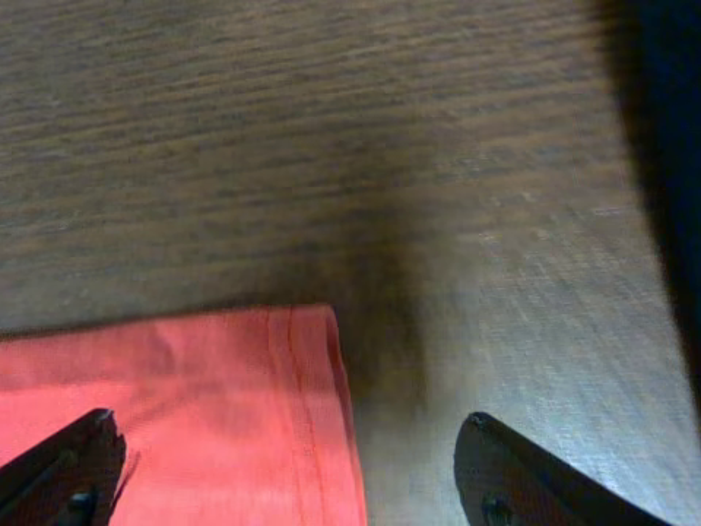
> How much should the claw move across and up or down to aim at the dark garment seen at (698, 38) (metres)? Use a full sentence.
Along its own axes, the gripper should go toward the dark garment seen at (698, 38) by 0.086 m right and 0.073 m up.
> What distance is the dark garment seen at (698, 38) from the camera at (metres)? Use a full sentence.
The image puts the dark garment seen at (698, 38) at a depth of 0.098 m.
